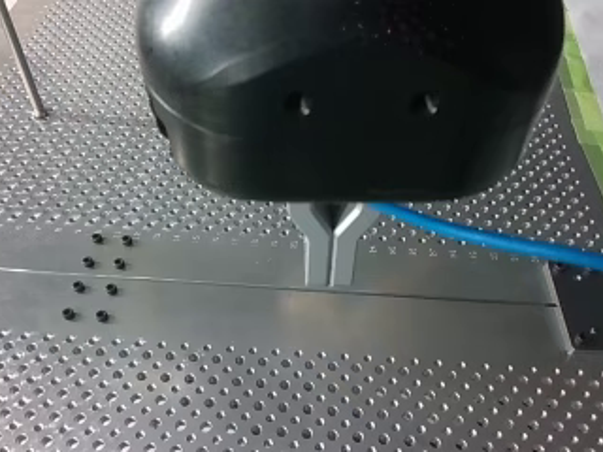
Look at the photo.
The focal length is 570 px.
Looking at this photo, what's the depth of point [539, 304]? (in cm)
54.1 centimeters
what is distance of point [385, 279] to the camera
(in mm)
553 millimeters
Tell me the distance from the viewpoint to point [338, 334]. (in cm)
50.9 centimeters
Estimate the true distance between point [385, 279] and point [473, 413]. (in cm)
14.6 centimeters
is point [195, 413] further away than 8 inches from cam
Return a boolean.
True
